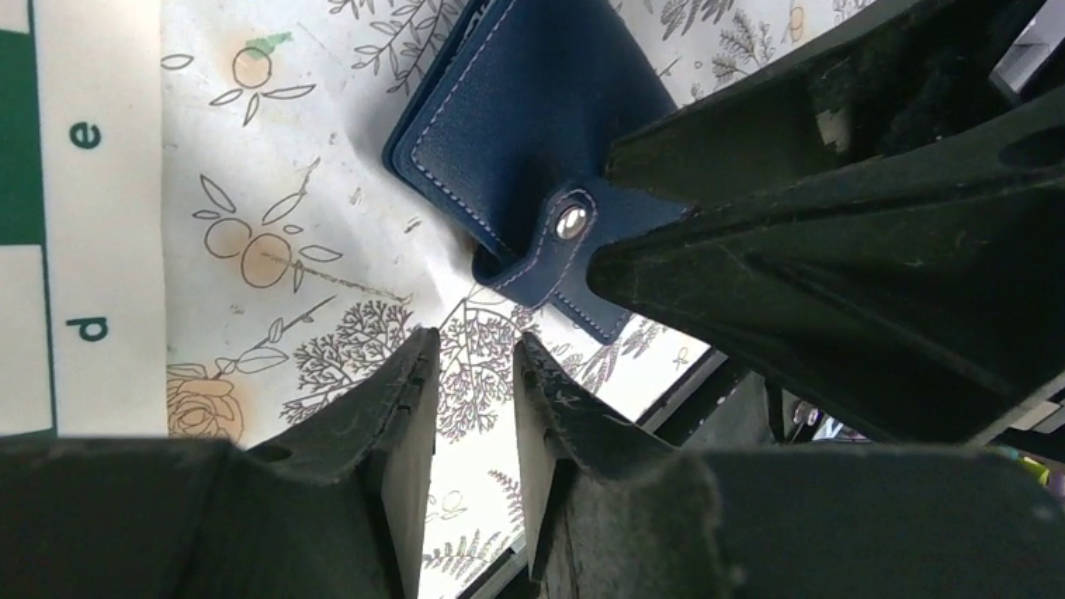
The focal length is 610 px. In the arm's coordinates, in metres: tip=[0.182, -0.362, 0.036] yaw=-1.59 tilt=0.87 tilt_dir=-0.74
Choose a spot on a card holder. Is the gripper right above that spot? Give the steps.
Card holder: pixel (538, 86)
Going straight down, the gripper lands at: (419, 317)
Offset right in the image ~ 0.024 m
Offset up in the image ~ 0.061 m
Image right, in the arm's axes = (cos(yaw), sin(yaw)) = (cos(-1.59), sin(-1.59)) = (-0.019, -1.000)
Image up, in the arm's axes = (-sin(yaw), cos(yaw)) = (1.000, -0.019)
Move = offset right * image right + offset up * image up = 0.024 * (-0.019, -1.000) + 0.061 * (1.000, -0.019) = (0.061, -0.025) m
New position = tip + move = (0.182, -0.362) + (0.061, -0.025) = (0.243, -0.387) m
Distance to move = sqrt(0.061**2 + (-0.025)**2) = 0.066 m
Lined up (within 0.02 m)? 0.066 >= 0.02, so no
